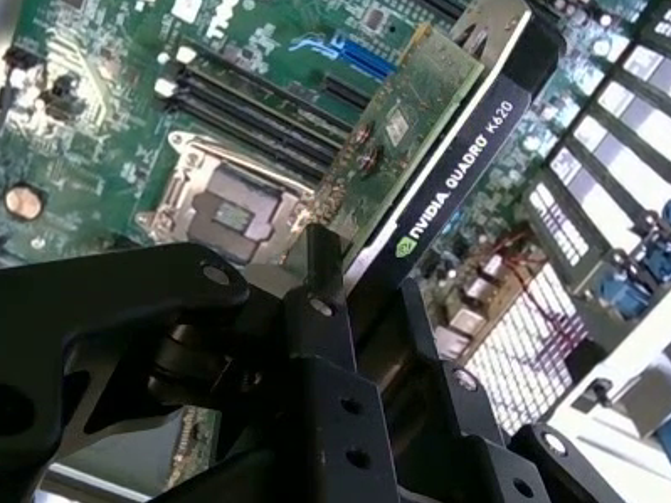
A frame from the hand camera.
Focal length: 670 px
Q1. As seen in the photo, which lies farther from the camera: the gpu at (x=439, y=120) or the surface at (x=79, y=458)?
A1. the surface at (x=79, y=458)

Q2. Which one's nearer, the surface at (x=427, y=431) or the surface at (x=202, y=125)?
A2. the surface at (x=427, y=431)

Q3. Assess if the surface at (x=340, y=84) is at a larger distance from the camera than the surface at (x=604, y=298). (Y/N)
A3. Y

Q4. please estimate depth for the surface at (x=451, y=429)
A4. around 101 millimetres

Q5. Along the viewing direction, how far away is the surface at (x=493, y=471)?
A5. around 87 millimetres

